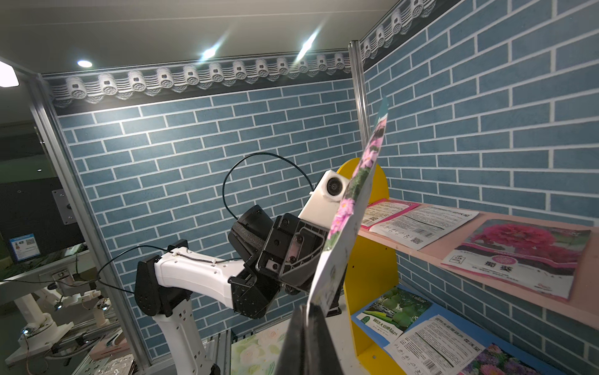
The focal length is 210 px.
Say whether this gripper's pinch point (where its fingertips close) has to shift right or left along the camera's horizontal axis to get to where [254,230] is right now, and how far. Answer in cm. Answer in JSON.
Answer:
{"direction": "left", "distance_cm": 7.6}

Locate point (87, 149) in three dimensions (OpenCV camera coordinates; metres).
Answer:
(-0.645, -0.125, 0.629)

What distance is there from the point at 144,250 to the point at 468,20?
1.087 m

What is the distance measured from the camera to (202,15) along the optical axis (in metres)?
0.510

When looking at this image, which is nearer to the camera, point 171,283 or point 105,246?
point 171,283

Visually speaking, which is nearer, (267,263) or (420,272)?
(267,263)

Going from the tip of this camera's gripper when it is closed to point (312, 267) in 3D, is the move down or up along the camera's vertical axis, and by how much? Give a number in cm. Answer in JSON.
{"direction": "down", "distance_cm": 2.5}

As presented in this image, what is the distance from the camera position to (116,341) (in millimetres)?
835

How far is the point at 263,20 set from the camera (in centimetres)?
57.3

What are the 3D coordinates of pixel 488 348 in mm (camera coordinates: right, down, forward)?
(384, 296, 433)

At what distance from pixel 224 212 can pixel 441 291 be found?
2.689 ft

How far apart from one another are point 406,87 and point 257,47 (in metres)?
0.500

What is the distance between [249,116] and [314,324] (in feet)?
2.500

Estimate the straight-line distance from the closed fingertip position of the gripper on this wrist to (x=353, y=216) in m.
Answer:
0.049

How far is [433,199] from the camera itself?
2.236 feet

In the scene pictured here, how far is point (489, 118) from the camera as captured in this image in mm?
483

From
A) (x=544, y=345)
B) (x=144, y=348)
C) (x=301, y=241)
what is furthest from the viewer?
(x=144, y=348)

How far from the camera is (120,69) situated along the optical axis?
62.3 centimetres

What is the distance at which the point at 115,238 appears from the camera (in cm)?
68.2

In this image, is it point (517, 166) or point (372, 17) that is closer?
point (517, 166)

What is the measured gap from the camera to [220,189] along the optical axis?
757mm

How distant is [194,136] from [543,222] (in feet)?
2.852

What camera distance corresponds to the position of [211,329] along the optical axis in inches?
32.06

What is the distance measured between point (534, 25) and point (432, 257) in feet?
1.456

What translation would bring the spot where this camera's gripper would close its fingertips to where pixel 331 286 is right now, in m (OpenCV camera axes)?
(0.013, -0.009, 0.007)

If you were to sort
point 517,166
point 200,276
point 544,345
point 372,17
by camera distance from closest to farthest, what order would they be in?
1. point 200,276
2. point 517,166
3. point 544,345
4. point 372,17

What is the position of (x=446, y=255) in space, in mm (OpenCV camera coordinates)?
(215, 84, 313)
